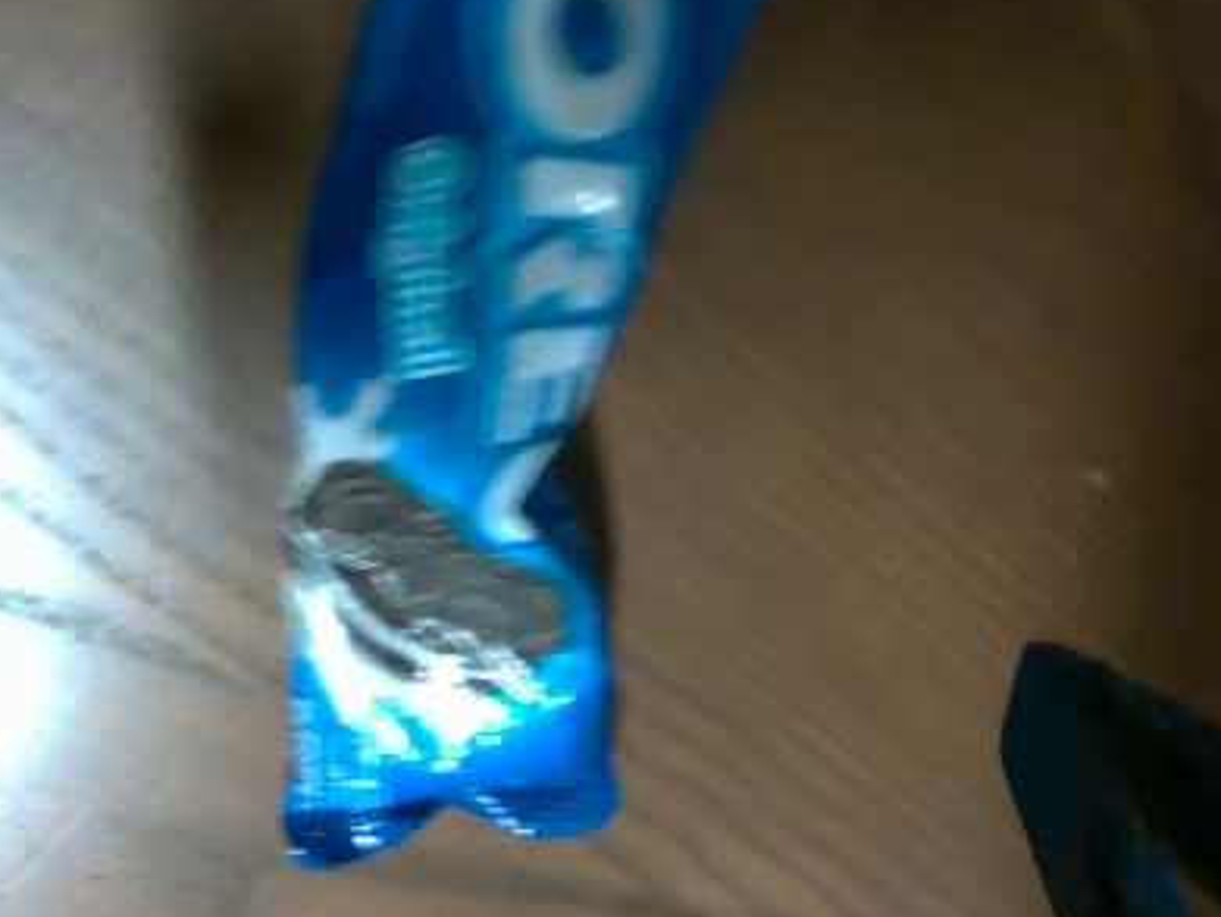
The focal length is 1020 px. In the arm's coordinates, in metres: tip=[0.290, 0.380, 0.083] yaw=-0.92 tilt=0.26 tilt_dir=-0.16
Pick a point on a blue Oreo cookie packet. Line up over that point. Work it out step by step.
Blue Oreo cookie packet: at (452, 424)
Going straight down, the gripper lands at: (387, 507)
Error right in the image ≈ 0.010 m
Error up in the image ≈ 0.015 m
Image right, in the arm's axes = (cos(yaw), sin(yaw)) = (cos(-0.92), sin(-0.92)) = (0.606, -0.796)
Image up, in the arm's axes = (-sin(yaw), cos(yaw)) = (0.796, 0.606)
Move = error right * image right + error up * image up = 0.010 * (0.606, -0.796) + 0.015 * (0.796, 0.606) = (0.018, 0.001) m
Target = tip + move = (0.290, 0.380) + (0.018, 0.001) = (0.308, 0.381) m
Length of the move = sqrt(0.018^2 + 0.001^2) = 0.018 m
Lined up already (within 0.02 m)? 0.018 < 0.02, so yes
